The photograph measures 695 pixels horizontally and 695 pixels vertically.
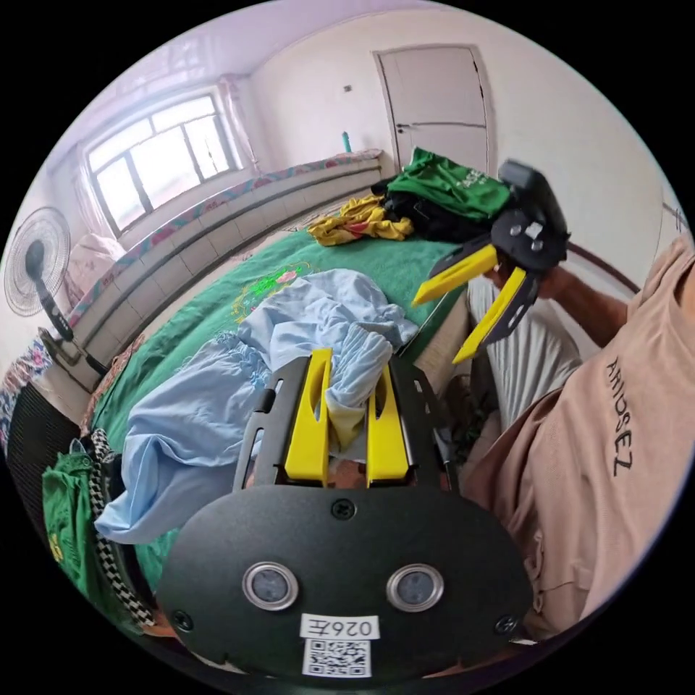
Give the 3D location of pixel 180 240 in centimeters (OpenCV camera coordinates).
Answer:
(-145.6, -98.1, 122.9)

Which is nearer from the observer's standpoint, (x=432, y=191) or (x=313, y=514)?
(x=313, y=514)

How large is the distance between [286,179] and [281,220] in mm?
468

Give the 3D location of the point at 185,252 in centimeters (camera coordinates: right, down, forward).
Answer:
(-144.7, -90.3, 132.0)

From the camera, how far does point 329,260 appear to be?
2.674 ft

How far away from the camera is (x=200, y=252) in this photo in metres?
1.430

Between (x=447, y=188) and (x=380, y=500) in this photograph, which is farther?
(x=447, y=188)

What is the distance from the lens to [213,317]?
76.0 cm

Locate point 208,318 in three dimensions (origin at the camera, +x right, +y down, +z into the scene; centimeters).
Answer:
(-62.5, -16.2, 77.5)

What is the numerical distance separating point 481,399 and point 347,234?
888 mm

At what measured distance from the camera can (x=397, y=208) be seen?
797 mm

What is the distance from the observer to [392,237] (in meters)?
0.839

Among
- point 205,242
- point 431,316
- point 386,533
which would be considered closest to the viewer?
point 386,533

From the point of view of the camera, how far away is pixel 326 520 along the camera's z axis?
0.044m

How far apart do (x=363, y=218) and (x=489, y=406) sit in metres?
1.000

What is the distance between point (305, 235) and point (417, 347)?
0.946 meters

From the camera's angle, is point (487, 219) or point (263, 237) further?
point (263, 237)

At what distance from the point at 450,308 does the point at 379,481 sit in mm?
591

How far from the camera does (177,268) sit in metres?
1.325

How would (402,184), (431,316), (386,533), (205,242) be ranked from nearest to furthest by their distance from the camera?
(386,533) < (431,316) < (402,184) < (205,242)

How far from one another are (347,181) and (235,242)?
1755mm

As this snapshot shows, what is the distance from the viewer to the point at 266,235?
1.838 m

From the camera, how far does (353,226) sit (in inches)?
34.01
